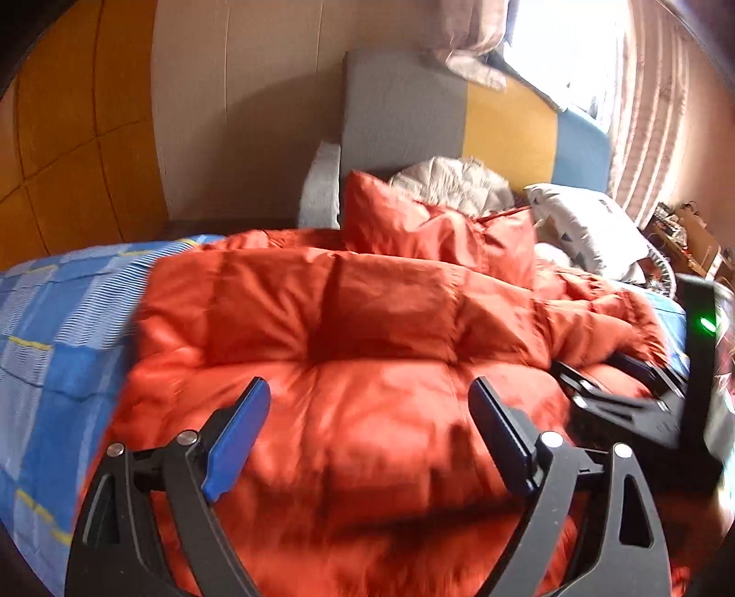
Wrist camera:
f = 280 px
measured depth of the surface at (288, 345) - 6.3 inches.
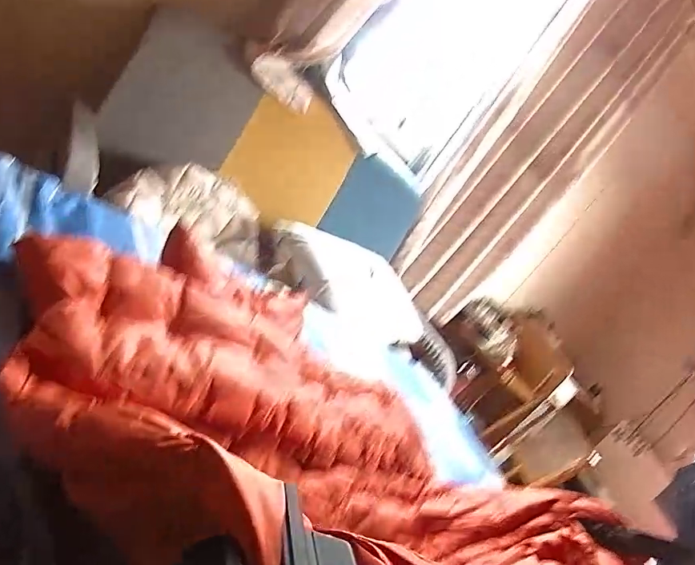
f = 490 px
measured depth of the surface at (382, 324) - 53.0 inches.
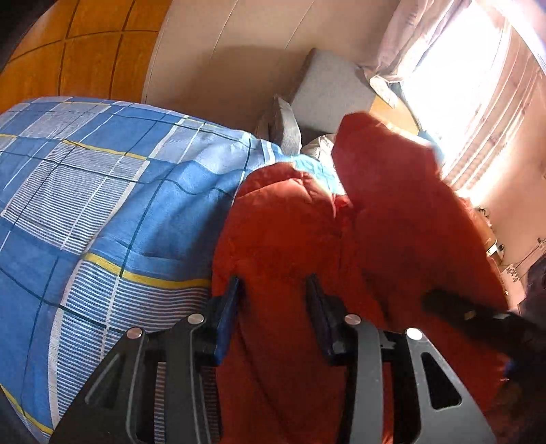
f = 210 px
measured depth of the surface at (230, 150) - 12.3 inches.
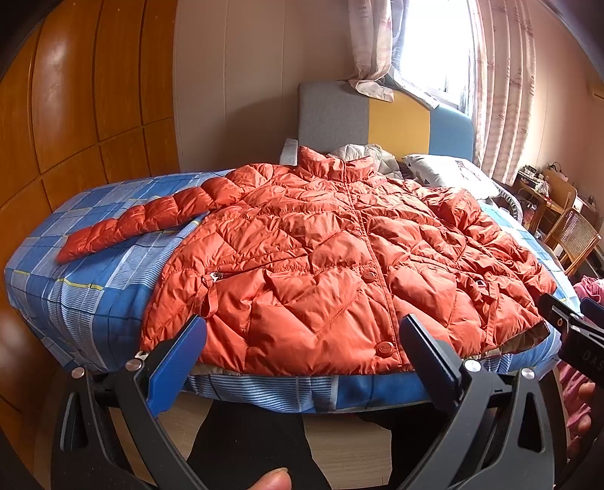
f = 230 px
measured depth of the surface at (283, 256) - 12.1 inches.
